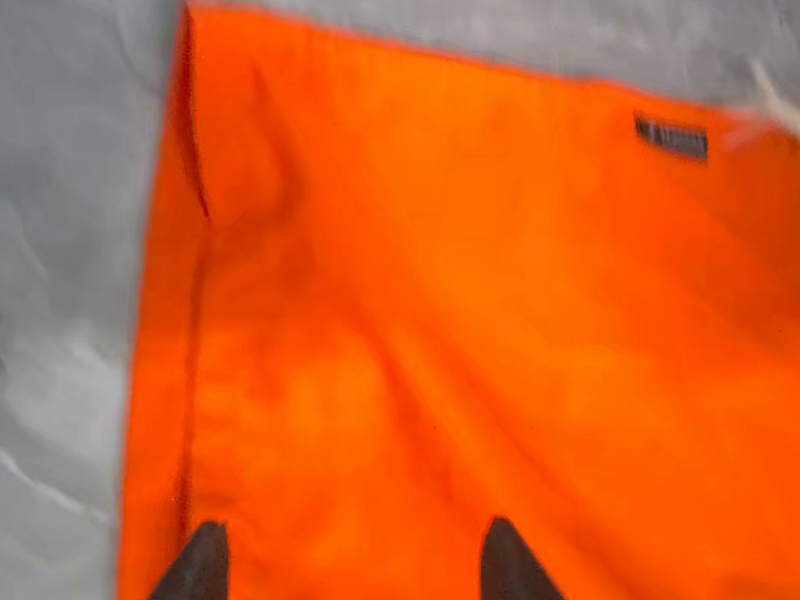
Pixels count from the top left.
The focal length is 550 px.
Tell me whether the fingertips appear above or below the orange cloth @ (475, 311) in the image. Below.
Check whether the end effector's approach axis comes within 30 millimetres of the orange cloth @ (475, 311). No.
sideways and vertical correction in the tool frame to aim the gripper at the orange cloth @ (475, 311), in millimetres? Right: 50 millimetres, down: 40 millimetres.
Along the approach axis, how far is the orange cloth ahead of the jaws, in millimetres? Approx. 128 millimetres.
